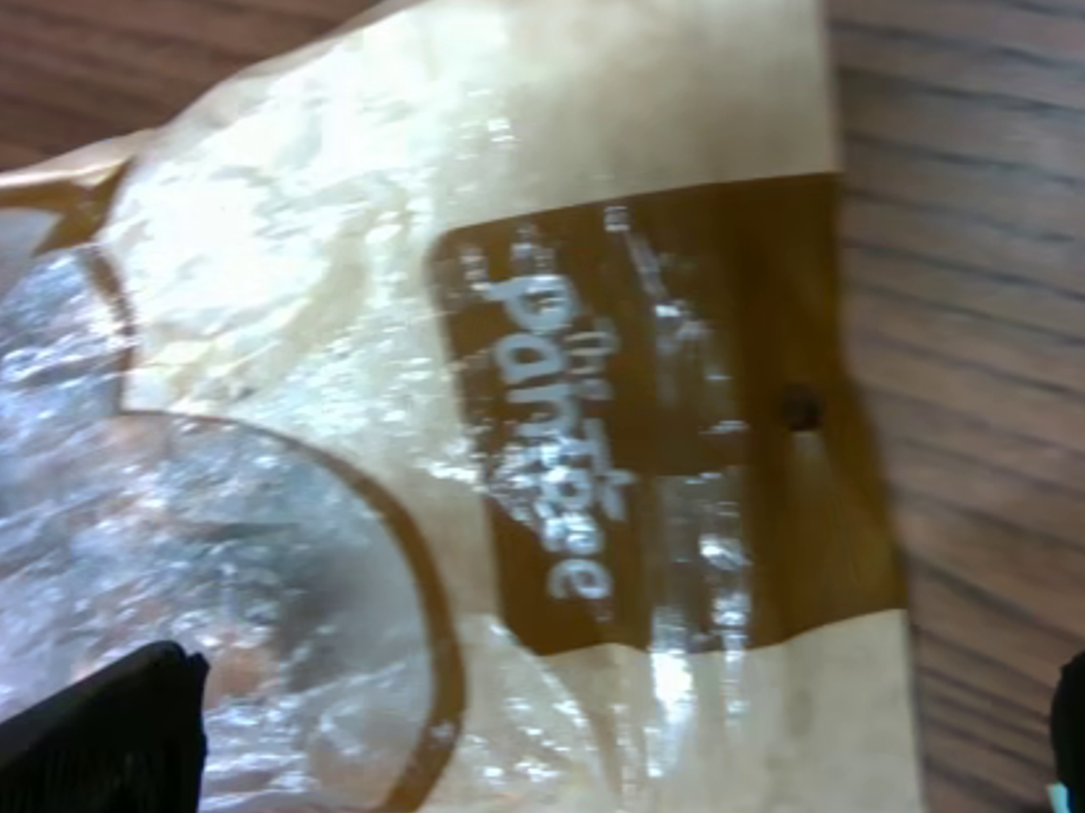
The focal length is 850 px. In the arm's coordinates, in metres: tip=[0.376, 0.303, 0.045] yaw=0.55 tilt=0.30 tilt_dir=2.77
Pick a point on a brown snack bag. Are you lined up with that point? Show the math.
Brown snack bag: at (437, 288)
Where the gripper would land: (694, 558)
Offset right in the picture ≈ -0.040 m
Offset up in the picture ≈ 0.041 m
Picture right, in the arm's axes = (cos(yaw), sin(yaw)) = (cos(0.55), sin(0.55)) = (0.853, 0.523)
Picture up, in the arm's axes = (-sin(yaw), cos(yaw)) = (-0.523, 0.853)
Move = offset right × picture right + offset up × picture up = -0.040 × (0.853, 0.523) + 0.041 × (-0.523, 0.853) = (-0.056, 0.014) m
New position = tip + move = (0.376, 0.303) + (-0.056, 0.014) = (0.320, 0.317) m
Distance to move = √((-0.056)² + 0.014²) = 0.058 m
Lined up (within 0.02 m)? 0.058 ≥ 0.02, so no
